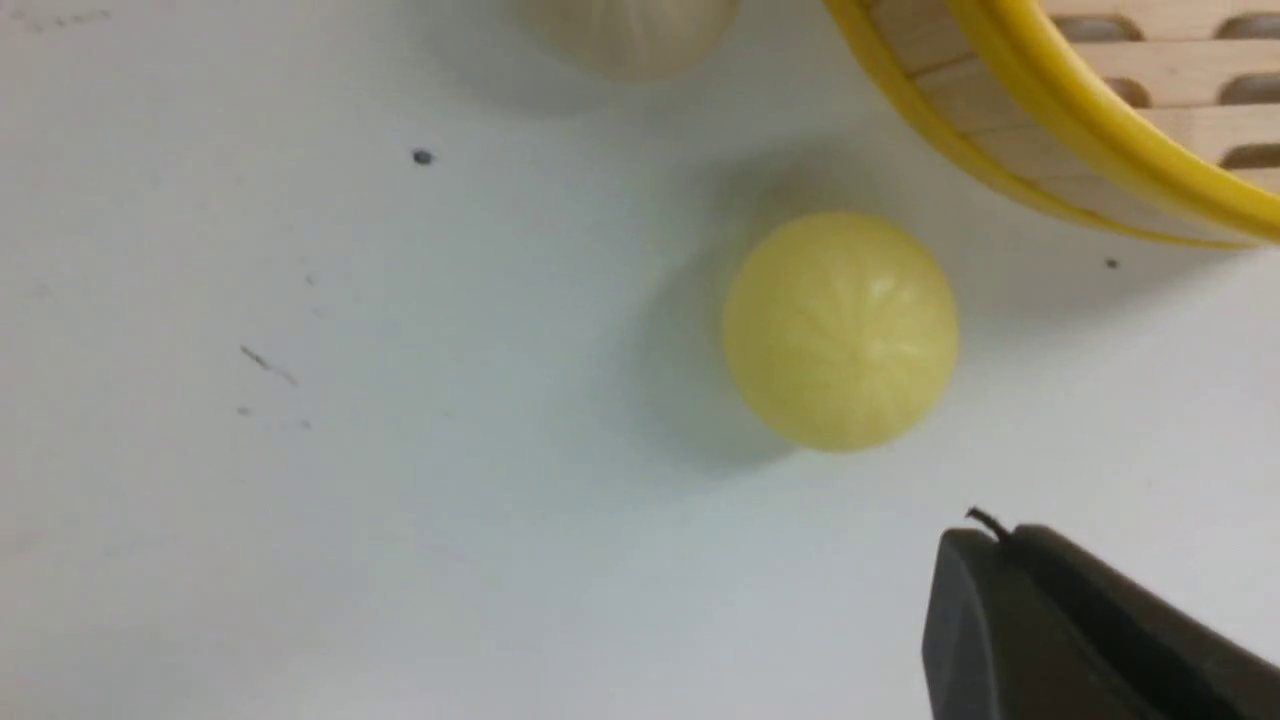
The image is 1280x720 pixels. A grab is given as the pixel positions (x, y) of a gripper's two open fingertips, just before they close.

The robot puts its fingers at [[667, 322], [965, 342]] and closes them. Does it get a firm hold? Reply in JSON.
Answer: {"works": true}

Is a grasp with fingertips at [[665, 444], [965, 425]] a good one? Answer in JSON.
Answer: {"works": false, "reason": "slips"}

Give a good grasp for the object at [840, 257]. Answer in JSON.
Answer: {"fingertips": [[807, 181], [833, 462]]}

